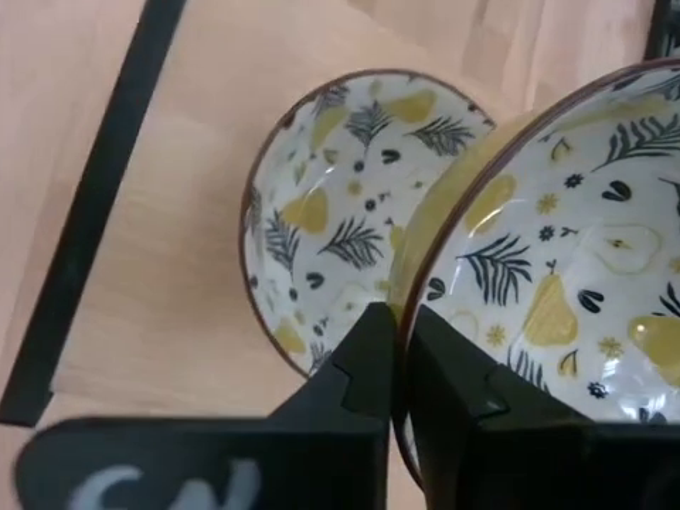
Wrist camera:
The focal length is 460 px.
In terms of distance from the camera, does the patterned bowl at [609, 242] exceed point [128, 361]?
no

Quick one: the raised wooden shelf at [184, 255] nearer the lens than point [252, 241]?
no

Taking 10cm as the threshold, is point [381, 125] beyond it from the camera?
yes

